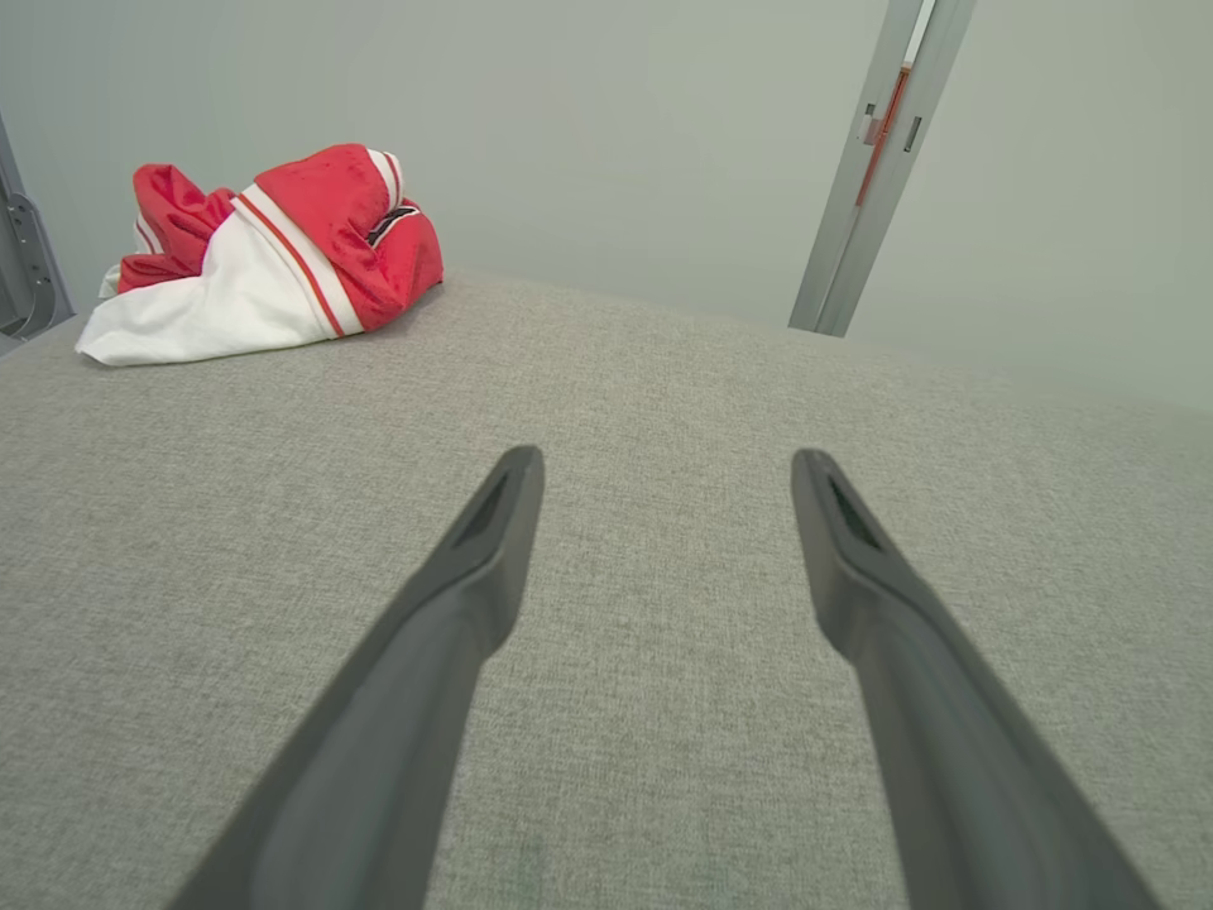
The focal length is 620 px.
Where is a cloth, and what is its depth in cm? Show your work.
Location: (320, 263)
Edges: (122, 269), (434, 234)
Span in the image = √((434 - 122)² + (269 - 234)²) = 314 px
Actual span ≈ 17.2 cm
Distance = focal length × actual span / span in the image = 620 × 17.2 / 314 = 34.0 cm
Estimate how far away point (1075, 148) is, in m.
0.638
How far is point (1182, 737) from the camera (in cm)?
21.0
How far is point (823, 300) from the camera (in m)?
0.751
